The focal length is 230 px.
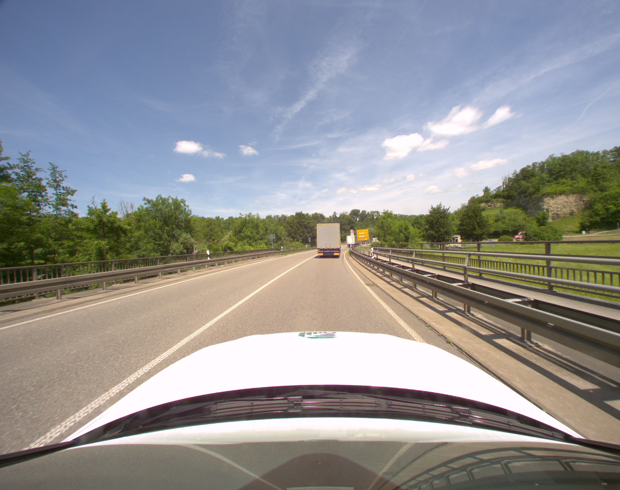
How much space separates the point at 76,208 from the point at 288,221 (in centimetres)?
4956

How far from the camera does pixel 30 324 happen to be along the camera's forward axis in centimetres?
461

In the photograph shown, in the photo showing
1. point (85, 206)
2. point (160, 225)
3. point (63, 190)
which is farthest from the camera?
point (160, 225)

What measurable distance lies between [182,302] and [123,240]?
788 inches

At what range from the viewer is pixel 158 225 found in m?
42.7

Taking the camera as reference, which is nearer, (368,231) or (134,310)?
(134,310)

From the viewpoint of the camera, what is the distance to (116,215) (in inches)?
672

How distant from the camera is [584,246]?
158 feet

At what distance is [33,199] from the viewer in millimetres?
17019

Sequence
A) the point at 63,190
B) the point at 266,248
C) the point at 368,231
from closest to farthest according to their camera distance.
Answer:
the point at 63,190 → the point at 266,248 → the point at 368,231

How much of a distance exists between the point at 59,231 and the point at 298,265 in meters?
18.0

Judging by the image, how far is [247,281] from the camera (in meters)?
9.73

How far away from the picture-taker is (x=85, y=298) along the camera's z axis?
22.0 feet

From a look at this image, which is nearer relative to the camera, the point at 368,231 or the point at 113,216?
the point at 113,216

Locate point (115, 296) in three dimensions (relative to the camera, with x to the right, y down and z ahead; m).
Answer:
(-6.24, 1.62, 7.29)

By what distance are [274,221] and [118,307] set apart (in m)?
35.9

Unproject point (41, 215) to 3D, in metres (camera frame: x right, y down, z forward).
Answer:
(-21.76, -2.25, 18.52)

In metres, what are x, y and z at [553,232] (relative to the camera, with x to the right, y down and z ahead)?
(68.83, -3.25, 66.75)

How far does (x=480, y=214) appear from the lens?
66.0 meters

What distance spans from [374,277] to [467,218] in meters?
73.1

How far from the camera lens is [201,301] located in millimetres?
6460

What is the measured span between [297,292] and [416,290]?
11.8 feet

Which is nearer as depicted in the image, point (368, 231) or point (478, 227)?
point (368, 231)
